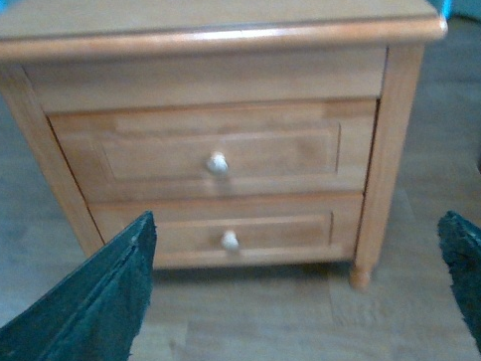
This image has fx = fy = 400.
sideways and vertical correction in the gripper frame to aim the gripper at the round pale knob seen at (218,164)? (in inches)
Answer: 2 inches left, then 8 inches down
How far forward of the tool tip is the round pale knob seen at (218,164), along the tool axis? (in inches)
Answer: about 12 inches
